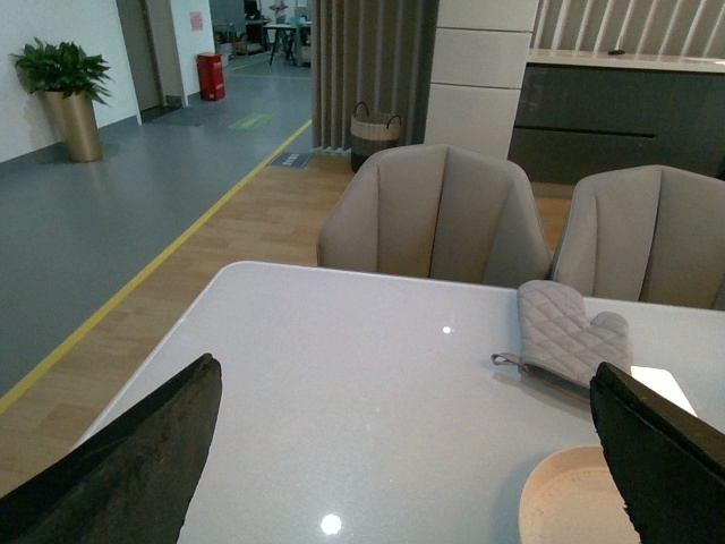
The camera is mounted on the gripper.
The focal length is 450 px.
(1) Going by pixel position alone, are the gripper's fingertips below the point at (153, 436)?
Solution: No.
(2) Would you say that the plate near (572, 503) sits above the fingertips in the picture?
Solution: No.
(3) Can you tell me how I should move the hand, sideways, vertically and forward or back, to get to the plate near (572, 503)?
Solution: 20.1 centimetres right, 34.6 centimetres down, 19.4 centimetres forward.
